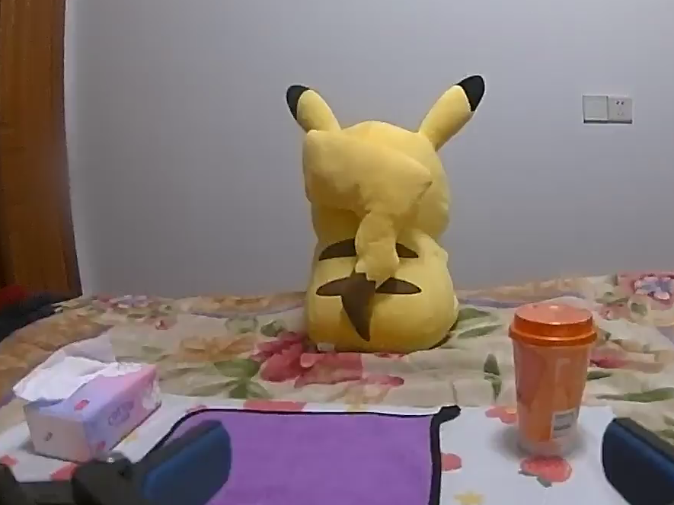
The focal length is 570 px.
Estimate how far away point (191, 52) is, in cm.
178.7
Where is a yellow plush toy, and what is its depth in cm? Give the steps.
Location: (380, 292)
Opposite edges: (387, 124), (400, 352)
Size in the image = √((400 − 387)² + (352 − 124)²) = 228 px
Real size ≈ 36.7 cm
Depth = focal length × real size / size in the image = 570 × 36.7 / 228 = 91.8 cm
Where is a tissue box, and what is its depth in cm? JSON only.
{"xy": [75, 429], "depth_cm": 48.9}
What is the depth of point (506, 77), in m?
1.776
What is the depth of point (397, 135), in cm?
88.7
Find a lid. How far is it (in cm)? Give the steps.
Location: (550, 323)
Opposite edges: (512, 323), (594, 323)
Size in the image = 594 − 512 = 82 px
Real size ≈ 7.7 cm
Depth = focal length × real size / size in the image = 570 × 7.7 / 82 = 53.5 cm
